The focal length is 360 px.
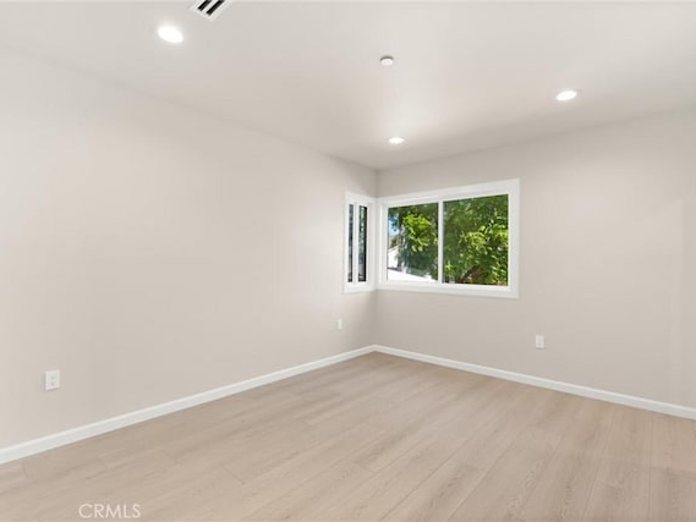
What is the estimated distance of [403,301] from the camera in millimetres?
4668

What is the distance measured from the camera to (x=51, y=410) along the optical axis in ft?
7.69

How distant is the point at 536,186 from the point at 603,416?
2145 millimetres

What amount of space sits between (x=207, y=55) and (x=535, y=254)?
3332 mm

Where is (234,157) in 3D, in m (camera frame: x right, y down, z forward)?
(-1.05, -0.96, 3.34)

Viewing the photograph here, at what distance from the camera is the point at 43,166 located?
2.31 meters

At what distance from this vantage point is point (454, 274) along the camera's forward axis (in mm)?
4332

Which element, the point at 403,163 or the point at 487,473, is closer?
the point at 487,473

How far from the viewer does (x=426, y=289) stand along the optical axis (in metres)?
4.45

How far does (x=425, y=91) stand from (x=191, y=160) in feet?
6.45

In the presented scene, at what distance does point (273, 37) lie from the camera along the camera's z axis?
202 cm

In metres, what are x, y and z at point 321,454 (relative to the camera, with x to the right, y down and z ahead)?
(-0.17, 1.24, 2.32)

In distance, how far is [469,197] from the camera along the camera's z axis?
4191mm

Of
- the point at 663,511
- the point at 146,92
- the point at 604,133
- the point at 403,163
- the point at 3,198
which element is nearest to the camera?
the point at 663,511

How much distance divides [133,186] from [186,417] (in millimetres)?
1825

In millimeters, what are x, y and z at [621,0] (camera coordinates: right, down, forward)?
(1315, -1250, 1718)

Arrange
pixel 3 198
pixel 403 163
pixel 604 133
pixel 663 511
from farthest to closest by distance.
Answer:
pixel 403 163, pixel 604 133, pixel 3 198, pixel 663 511

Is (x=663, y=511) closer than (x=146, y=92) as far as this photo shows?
Yes

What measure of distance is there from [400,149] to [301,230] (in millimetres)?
1433

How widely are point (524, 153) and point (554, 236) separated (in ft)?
3.02

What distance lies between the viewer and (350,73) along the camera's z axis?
2.40 meters

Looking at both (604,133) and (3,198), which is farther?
(604,133)

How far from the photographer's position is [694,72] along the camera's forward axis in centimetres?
235
